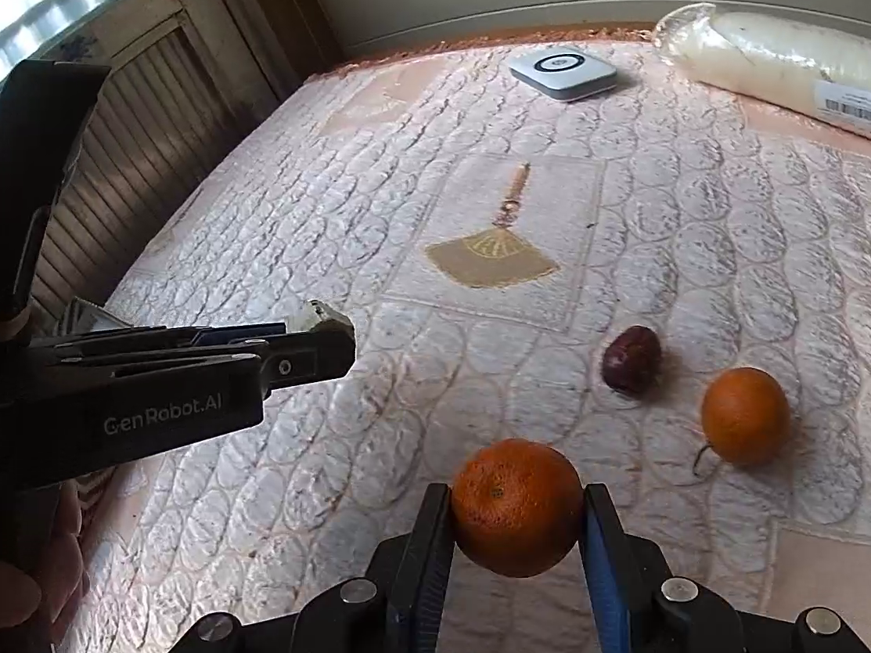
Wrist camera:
Prompt: Need depth of the red date at (631, 358) from the camera. I need it in cm. Number only.
Response: 17.4

Prompt: Would you say the red date at (631, 358) is wider than 5.1 centimetres? Reply YES or NO.
Response: NO

